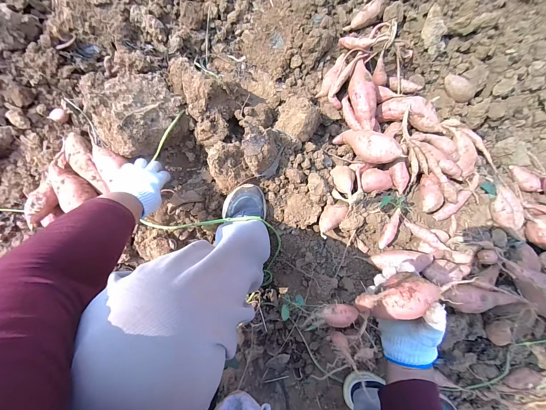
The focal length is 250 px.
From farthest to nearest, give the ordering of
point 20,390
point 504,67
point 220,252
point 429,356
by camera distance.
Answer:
point 504,67 → point 429,356 → point 220,252 → point 20,390

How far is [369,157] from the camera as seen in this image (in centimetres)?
61.6

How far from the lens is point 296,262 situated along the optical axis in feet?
2.111

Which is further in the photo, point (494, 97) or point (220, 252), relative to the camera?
point (494, 97)

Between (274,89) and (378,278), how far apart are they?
0.573 metres

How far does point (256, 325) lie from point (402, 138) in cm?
61.7

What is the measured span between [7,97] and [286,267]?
0.784 metres

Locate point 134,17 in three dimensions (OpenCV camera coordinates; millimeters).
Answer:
(-370, -500, 657)

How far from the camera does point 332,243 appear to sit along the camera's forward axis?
638mm

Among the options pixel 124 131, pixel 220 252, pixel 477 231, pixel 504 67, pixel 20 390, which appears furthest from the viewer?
pixel 504 67

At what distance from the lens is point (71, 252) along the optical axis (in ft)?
0.920

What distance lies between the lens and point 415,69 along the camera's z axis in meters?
0.750

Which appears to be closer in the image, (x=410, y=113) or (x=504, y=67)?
(x=410, y=113)

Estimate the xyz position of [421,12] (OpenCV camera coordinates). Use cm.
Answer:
(43.2, -56.2, 71.7)

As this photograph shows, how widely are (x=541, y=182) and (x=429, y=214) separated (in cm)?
37.2

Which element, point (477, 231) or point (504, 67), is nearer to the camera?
point (477, 231)

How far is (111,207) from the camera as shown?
37.6 cm

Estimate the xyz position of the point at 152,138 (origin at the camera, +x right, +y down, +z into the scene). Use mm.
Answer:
(-264, -146, 537)

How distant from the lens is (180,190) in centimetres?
60.0

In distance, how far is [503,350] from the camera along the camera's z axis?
24.52 inches

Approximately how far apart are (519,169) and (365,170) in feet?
1.700

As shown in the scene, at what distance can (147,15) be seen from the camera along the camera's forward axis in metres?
0.655

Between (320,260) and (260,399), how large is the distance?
0.372m
